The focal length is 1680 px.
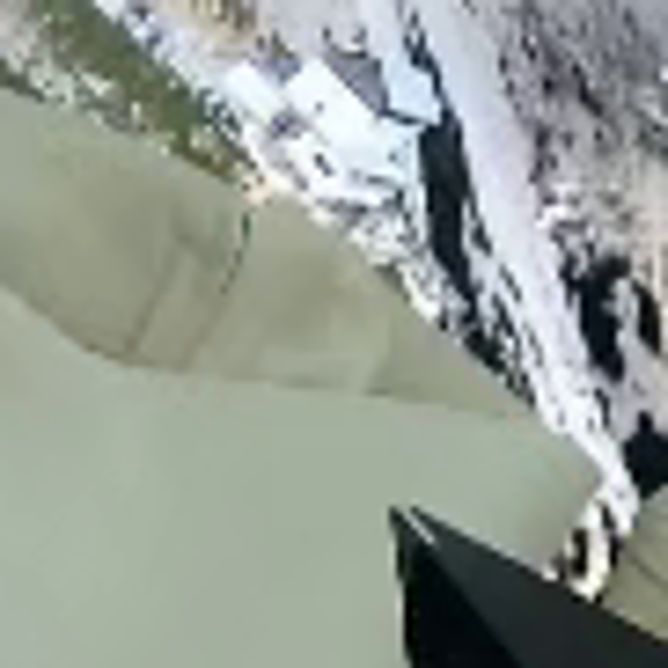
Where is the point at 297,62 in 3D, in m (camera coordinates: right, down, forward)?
(-0.013, -0.094, 0.591)

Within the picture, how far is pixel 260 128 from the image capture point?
1.907ft

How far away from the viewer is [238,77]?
591 millimetres

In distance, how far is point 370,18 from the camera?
59.3 cm

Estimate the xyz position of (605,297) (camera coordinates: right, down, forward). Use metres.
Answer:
(0.081, -0.011, 0.536)

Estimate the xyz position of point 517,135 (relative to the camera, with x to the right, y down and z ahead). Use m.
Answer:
(0.058, -0.064, 0.565)

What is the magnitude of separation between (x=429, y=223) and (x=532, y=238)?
0.032m

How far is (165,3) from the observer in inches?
24.05

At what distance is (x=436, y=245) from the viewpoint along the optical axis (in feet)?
1.812

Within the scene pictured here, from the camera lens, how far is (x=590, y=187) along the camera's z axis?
55.3 cm

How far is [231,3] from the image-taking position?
1.988 feet

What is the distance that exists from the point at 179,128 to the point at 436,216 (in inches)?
3.80

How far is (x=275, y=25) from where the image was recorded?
0.599 meters

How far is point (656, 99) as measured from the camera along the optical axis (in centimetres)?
56.3
